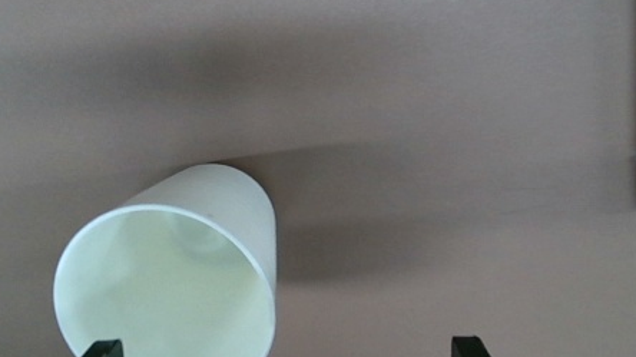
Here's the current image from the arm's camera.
After flipping this image so top swaps with bottom, is the white cup on the left or right?
Answer:
left
Gripper's leading side when heading for the white cup, camera view: right or left?
Answer:
left
